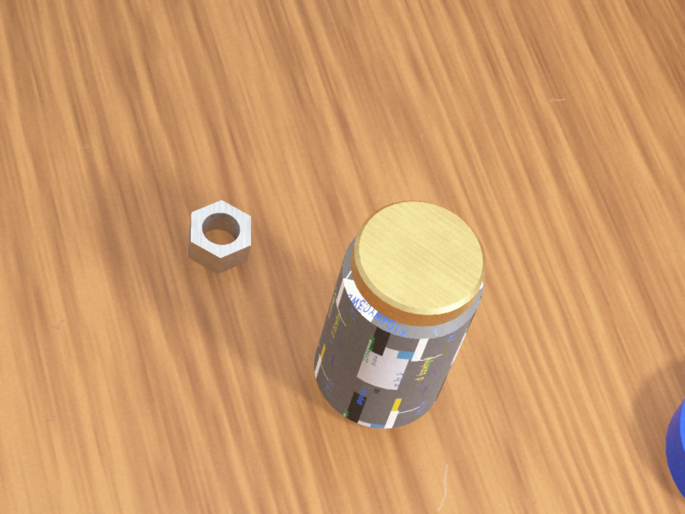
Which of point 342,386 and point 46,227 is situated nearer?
point 342,386

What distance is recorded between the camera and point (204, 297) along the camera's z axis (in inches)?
35.10

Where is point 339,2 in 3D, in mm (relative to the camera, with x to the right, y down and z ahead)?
(-2, -155, 1015)

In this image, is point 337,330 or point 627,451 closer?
point 337,330

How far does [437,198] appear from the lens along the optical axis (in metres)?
0.950

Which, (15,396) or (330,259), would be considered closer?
(15,396)

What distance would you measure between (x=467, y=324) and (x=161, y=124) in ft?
0.810

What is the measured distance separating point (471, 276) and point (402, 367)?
0.196ft

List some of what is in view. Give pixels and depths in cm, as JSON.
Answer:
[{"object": "jar", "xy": [399, 313], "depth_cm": 76.9}]

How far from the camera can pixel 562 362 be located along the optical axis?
905mm

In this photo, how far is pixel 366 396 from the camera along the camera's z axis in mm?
834

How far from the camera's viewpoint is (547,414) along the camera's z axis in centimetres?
88.7

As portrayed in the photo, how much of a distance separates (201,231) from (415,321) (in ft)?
0.553

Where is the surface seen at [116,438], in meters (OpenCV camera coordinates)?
(-0.114, 0.091, 0.841)

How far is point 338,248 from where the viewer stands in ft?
3.022

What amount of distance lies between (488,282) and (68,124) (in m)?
0.251

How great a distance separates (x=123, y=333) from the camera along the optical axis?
873 millimetres

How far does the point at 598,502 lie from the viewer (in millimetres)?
864
